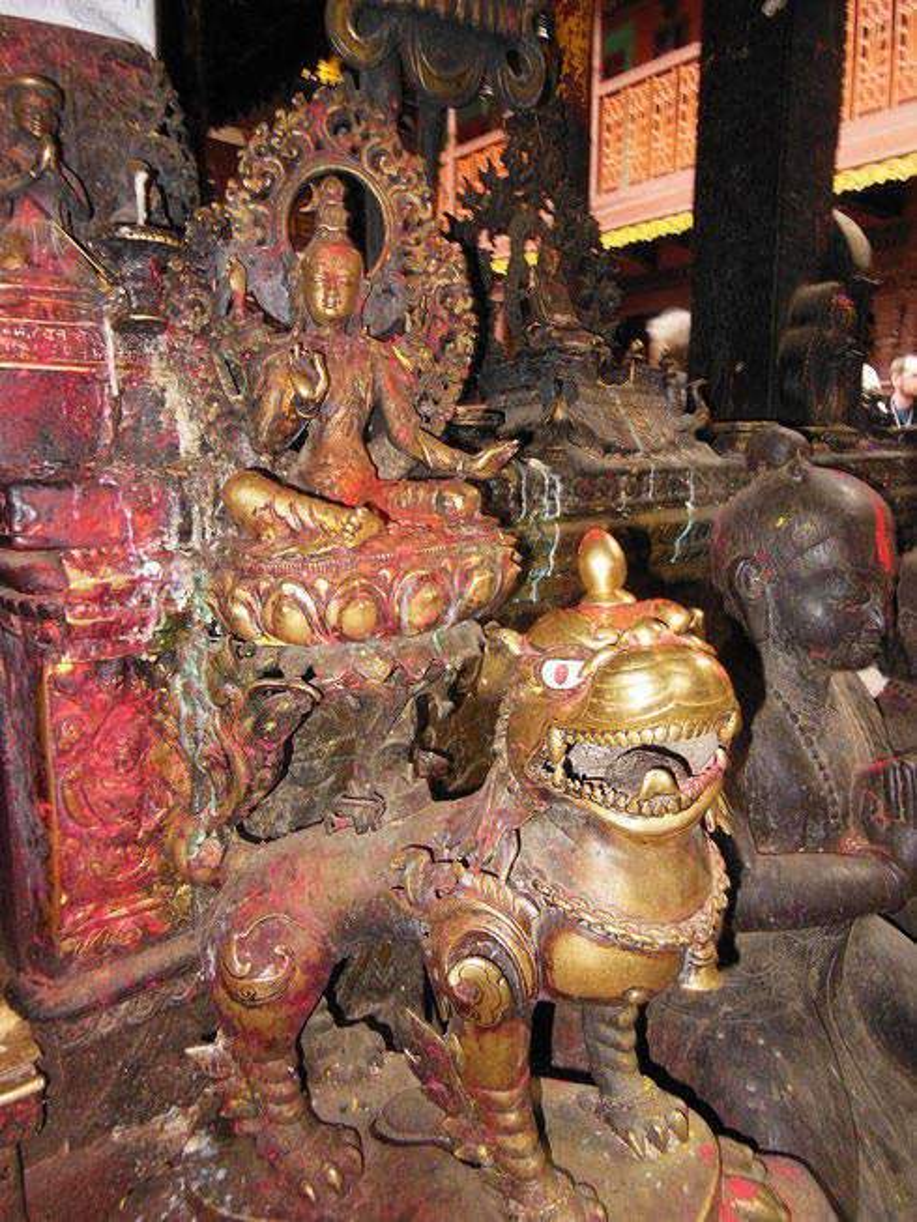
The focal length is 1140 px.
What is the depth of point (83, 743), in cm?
121.8
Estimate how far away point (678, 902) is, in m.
0.991
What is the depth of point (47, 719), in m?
1.197
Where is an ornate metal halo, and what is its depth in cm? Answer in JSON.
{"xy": [405, 240], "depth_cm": 129.4}
